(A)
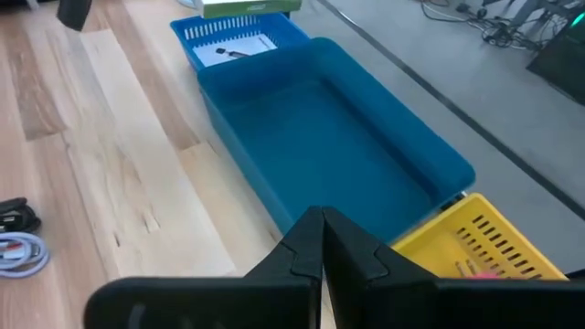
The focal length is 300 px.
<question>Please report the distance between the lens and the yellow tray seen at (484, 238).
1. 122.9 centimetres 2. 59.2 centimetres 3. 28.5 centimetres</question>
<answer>3</answer>
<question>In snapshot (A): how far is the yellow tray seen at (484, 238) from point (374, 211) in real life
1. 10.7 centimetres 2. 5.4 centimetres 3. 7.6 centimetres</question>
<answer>1</answer>
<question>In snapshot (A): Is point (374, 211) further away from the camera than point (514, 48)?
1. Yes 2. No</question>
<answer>2</answer>
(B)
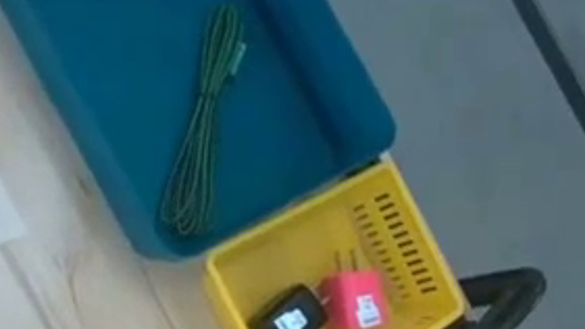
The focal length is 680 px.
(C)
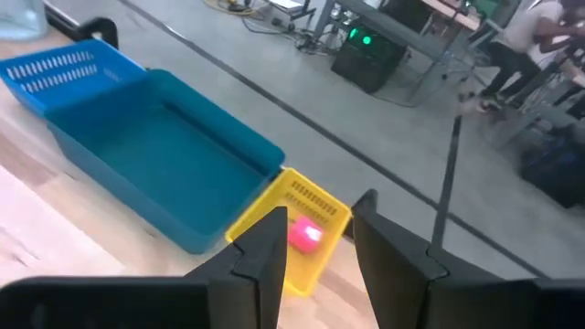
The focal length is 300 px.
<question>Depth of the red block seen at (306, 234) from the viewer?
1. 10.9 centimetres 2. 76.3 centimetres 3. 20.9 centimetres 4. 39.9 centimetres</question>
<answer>4</answer>
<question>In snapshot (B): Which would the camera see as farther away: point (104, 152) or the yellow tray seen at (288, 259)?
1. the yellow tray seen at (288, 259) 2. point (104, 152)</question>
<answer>1</answer>
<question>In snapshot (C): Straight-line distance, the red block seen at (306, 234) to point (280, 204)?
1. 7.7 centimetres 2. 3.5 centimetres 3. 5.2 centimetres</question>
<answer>1</answer>
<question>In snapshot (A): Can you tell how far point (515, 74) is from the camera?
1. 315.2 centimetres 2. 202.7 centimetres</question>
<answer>2</answer>
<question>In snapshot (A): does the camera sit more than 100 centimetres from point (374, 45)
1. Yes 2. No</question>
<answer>1</answer>
